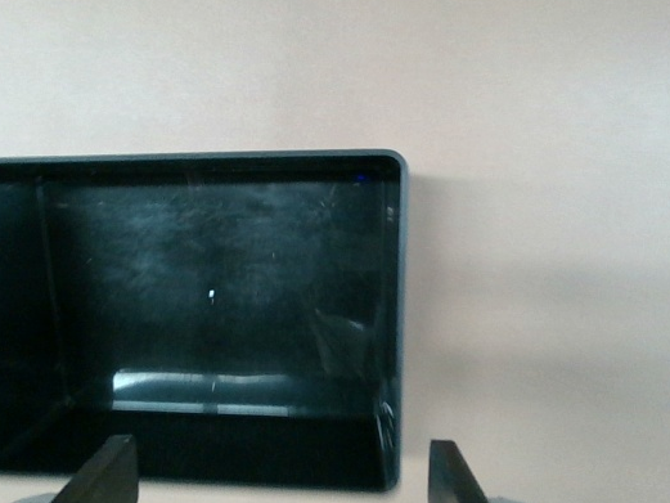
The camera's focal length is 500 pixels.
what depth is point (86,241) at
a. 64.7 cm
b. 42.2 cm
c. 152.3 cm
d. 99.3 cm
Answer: b.
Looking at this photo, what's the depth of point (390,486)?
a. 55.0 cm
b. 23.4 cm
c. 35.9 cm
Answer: c.
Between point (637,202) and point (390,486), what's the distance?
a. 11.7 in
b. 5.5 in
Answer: a.
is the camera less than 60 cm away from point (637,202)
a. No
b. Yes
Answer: b.
